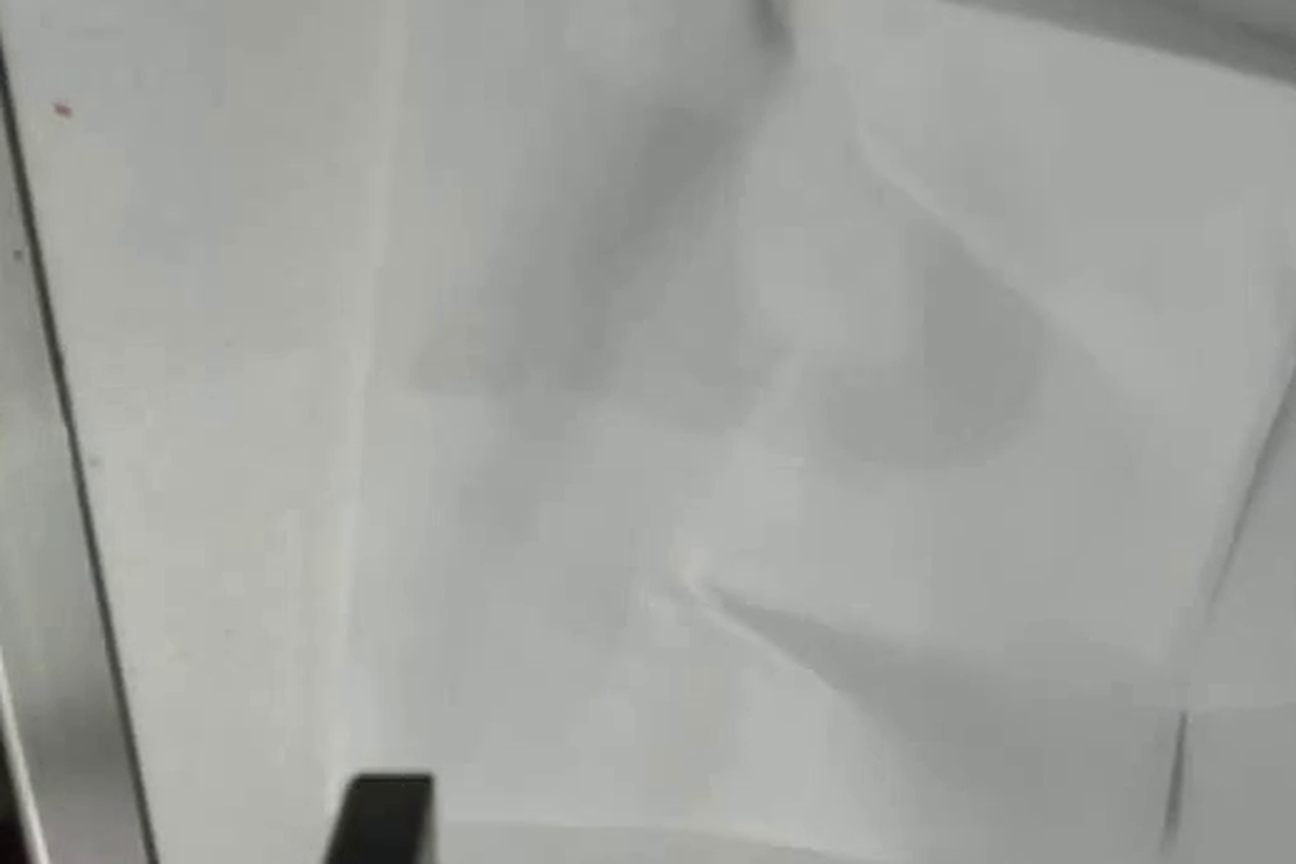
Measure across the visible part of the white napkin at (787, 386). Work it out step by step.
True size ~ 12.0 cm
Edges: (377, 345), (1267, 435)
Size in pixels = sqrt((1267 - 377)**2 + (435 - 345)**2) = 895 px
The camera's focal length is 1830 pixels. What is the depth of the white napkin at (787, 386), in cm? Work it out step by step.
Distance = focal length * true size / size in pixels = 1830 * 12.0 / 895 = 24.5 cm
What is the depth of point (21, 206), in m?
0.23
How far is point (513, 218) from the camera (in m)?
0.23
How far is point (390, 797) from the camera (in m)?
0.15
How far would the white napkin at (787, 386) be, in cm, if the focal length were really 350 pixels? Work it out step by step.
Distance = focal length * true size / size in pixels = 350 * 12.0 / 895 = 4.7 cm
